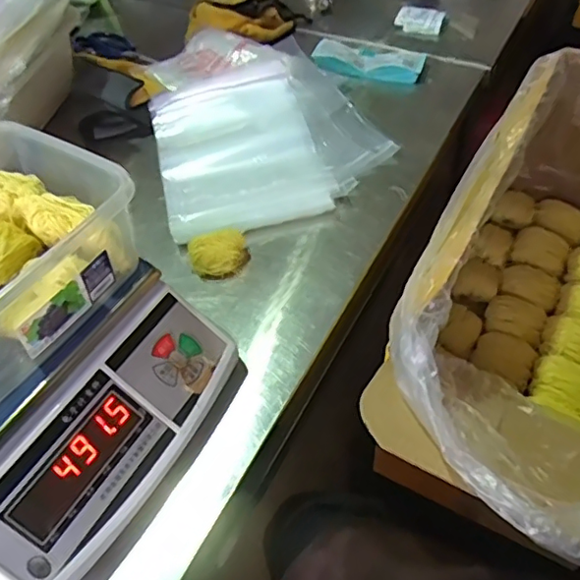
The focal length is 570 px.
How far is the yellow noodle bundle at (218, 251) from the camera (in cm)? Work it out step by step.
Edge pixels: (187, 254), (250, 254)
True span: about 7.2 cm
Span in the image = 250 - 187 = 63 px
Distance = focal length * true span / span in the image = 570 * 7.2 / 63 = 65.1 cm
